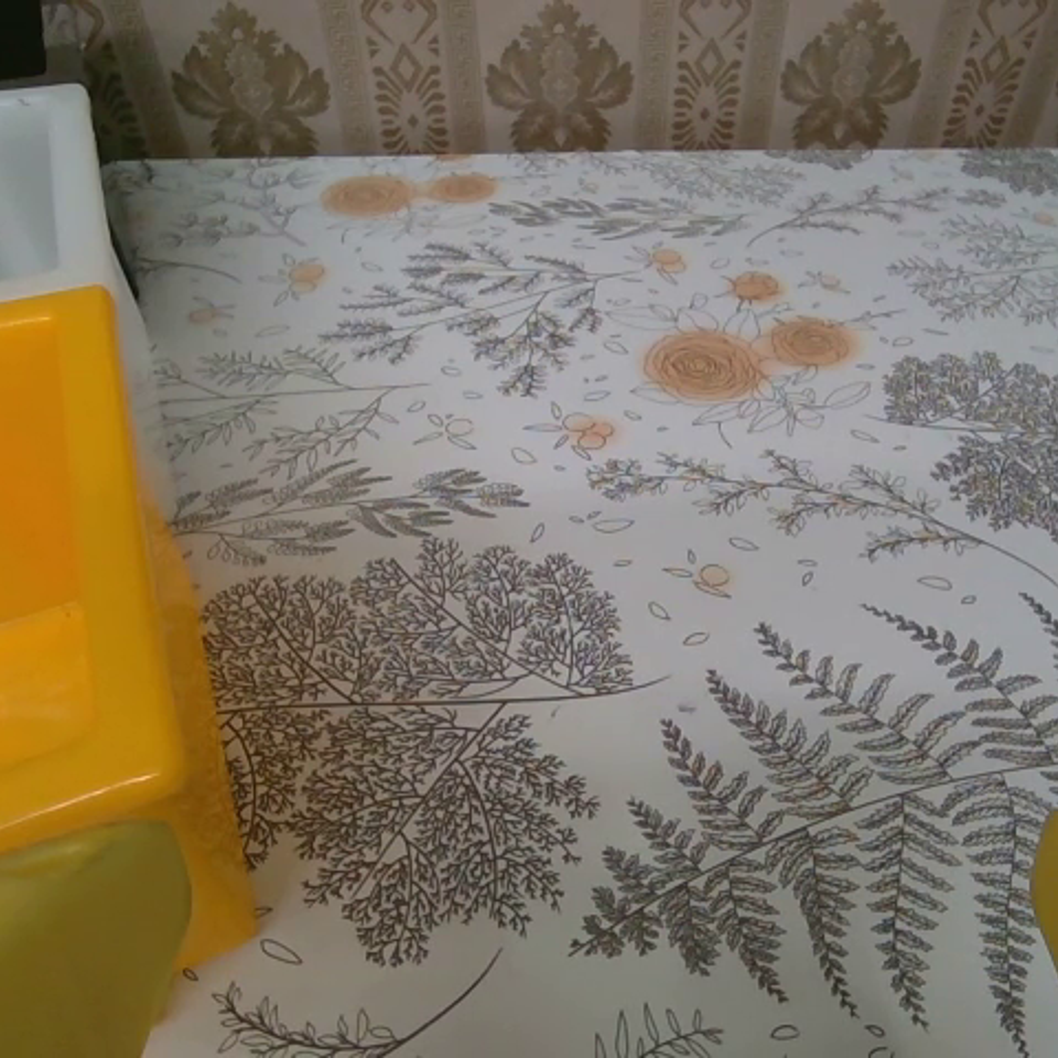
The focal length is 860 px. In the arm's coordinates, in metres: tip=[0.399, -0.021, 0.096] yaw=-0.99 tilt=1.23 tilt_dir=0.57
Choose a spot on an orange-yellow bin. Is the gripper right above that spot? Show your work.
Orange-yellow bin: pixel (9, 576)
Going straight down, the gripper lands: below the picture
Offset right in the picture ~ -0.138 m
Offset up in the picture ~ 0.096 m
Picture right, in the arm's axes = (cos(yaw), sin(yaw)) = (cos(-0.99), sin(-0.99)) = (0.549, -0.836)
Picture up, in the arm's axes = (-sin(yaw), cos(yaw)) = (0.836, 0.549)
Move = offset right * picture right + offset up * picture up = -0.138 * (0.549, -0.836) + 0.096 * (0.836, 0.549) = (0.004, 0.168) m
Target = tip + move = (0.399, -0.021) + (0.004, 0.168) = (0.403, 0.147) m
Length of the move = sqrt(0.004**2 + 0.168**2) = 0.168 m
Lined up (within 0.02 m)? 0.168 >= 0.02, so no
